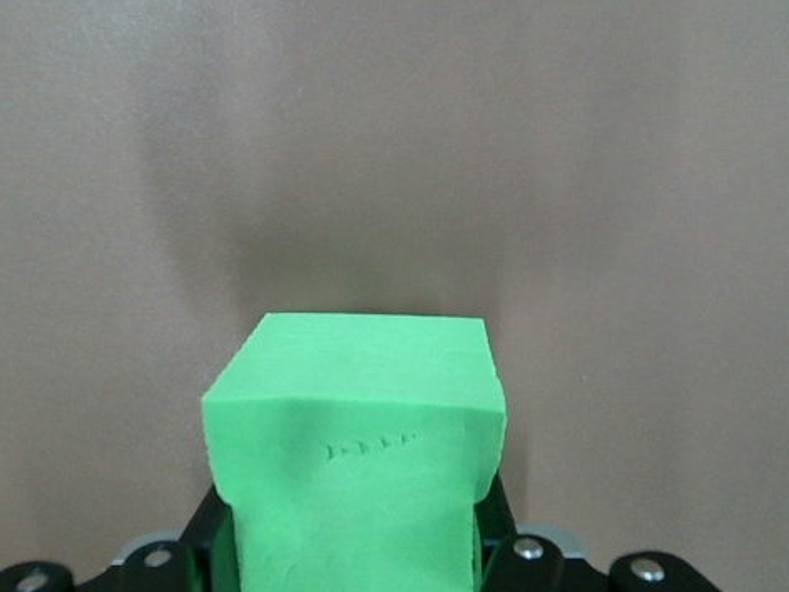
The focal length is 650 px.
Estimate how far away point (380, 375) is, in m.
0.141
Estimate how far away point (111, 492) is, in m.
0.190
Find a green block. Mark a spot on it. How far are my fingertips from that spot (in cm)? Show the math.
Where the fingertips would meet: at (359, 490), depth: about 16.4 cm
Green block: at (355, 427), depth: about 12.9 cm
Ahead = object depth - fingertip depth = 12.9 - 16.4 = -3.5 cm
Right of the fingertips: about 0.2 cm
Down from the fingertips: about -2.5 cm
Straight-line distance = sqrt(ahead^2 + right^2 + down^2) = sqrt((-3.5)^2 + 0.2^2 + (-2.5)^2) = 4.3 cm
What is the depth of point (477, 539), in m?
0.124
